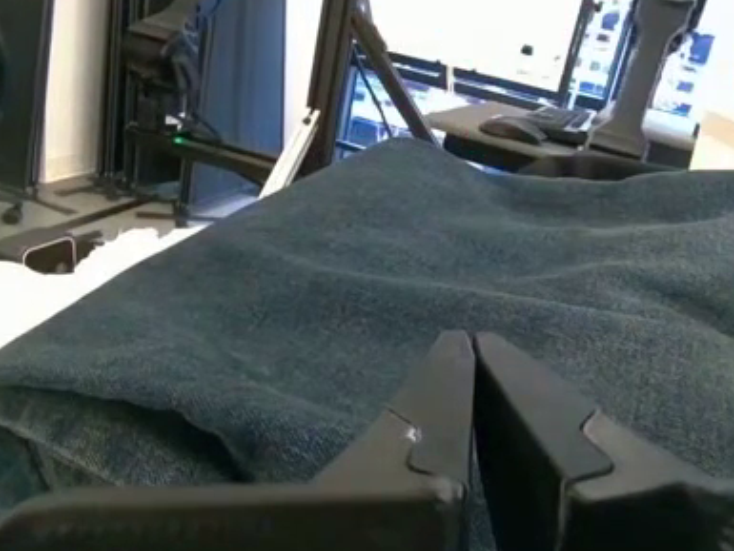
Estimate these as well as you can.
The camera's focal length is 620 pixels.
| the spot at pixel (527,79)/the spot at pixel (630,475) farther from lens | spot at pixel (527,79) |
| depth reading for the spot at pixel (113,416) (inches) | 5.8 |
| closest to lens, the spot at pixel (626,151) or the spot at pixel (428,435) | spot at pixel (428,435) |
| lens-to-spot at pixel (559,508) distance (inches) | 2.4 |
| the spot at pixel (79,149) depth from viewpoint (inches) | 131.6 |
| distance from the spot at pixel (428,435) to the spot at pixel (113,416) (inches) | 4.0 |
